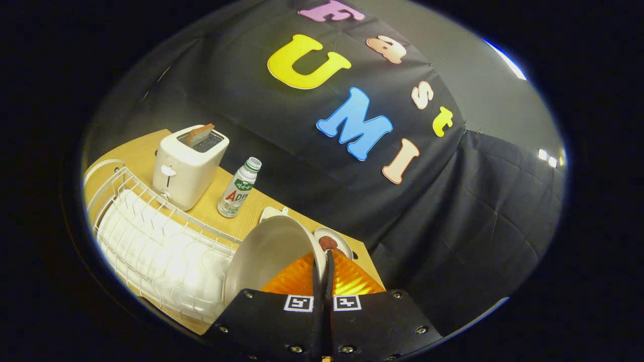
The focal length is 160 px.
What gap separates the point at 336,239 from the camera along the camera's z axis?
670 mm

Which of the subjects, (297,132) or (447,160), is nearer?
(297,132)

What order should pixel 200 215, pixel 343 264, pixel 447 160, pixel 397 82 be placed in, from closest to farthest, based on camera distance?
pixel 343 264 < pixel 200 215 < pixel 397 82 < pixel 447 160

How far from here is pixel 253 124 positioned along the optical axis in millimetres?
617

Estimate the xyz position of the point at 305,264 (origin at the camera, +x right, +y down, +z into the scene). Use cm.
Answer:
(-1.6, 6.6, 11.2)

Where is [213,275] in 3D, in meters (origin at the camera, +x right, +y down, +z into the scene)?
(-0.219, 0.195, 0.218)

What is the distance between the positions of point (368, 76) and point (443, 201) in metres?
1.004

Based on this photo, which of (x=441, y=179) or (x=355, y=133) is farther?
(x=441, y=179)

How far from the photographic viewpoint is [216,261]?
253 millimetres

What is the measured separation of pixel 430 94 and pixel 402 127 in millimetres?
414

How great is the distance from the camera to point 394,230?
3.453ft

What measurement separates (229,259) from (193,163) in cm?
24.1

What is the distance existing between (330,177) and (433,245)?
2.654 feet

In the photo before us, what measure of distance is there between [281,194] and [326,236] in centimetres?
36.1

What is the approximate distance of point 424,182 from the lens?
102.0 cm

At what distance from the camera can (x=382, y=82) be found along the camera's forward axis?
0.668 metres

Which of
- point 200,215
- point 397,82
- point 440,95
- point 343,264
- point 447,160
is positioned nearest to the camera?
point 343,264

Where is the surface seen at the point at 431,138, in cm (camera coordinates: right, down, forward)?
(73.0, -39.0, 92.4)

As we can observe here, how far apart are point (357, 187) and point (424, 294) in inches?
35.05

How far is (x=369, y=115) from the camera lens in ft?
2.466

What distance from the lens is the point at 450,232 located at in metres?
0.777

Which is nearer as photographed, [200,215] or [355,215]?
[200,215]

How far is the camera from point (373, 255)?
104.5 cm
